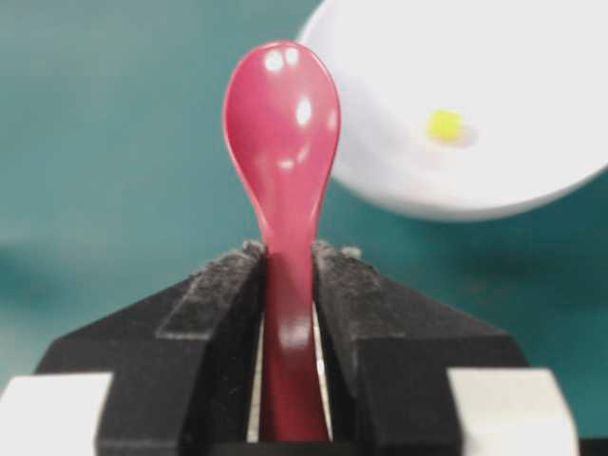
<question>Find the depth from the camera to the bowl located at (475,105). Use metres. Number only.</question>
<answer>0.310</answer>
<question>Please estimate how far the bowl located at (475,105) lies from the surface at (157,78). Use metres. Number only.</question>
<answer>0.193</answer>
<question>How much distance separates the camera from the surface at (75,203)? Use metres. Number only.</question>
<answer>0.345</answer>
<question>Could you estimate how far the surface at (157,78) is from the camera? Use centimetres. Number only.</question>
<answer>38.1</answer>
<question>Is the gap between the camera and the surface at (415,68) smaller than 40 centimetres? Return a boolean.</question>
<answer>true</answer>
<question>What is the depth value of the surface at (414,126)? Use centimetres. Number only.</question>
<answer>30.4</answer>
